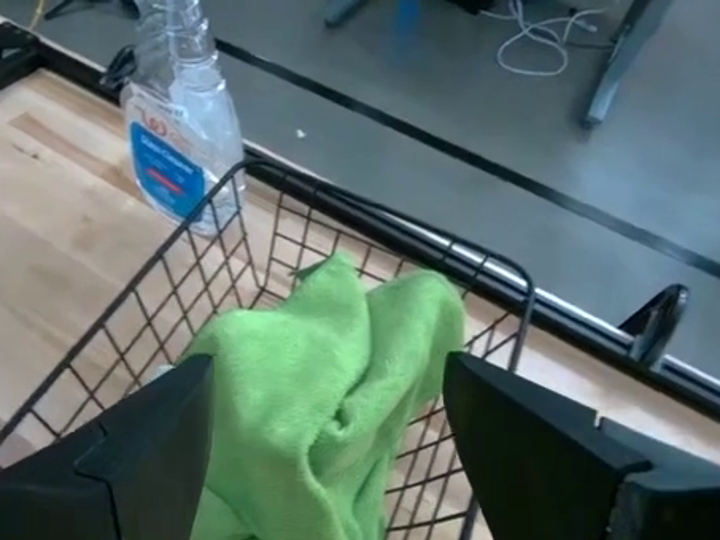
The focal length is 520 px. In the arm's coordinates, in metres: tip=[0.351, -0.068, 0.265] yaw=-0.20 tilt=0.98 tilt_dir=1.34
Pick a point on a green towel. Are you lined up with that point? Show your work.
Green towel: pixel (325, 381)
Where the gripper would land if it went straight down: (293, 527)
Offset right in the image ≈ 0.016 m
Offset up in the image ≈ 0.071 m
Image right, in the arm's axes = (cos(yaw), sin(yaw)) = (cos(-0.20), sin(-0.20)) = (0.980, -0.199)
Image up, in the arm's axes = (-sin(yaw), cos(yaw)) = (0.199, 0.980)
Move = offset right × image right + offset up × image up = 0.016 × (0.980, -0.199) + 0.071 × (0.199, 0.980) = (0.030, 0.066) m
Goal = tip + move = (0.351, -0.068) + (0.030, 0.066) = (0.381, -0.002) m
Distance to move = √(0.030² + 0.066²) = 0.072 m
Lined up (within 0.02 m)? 0.072 ≥ 0.02, so no
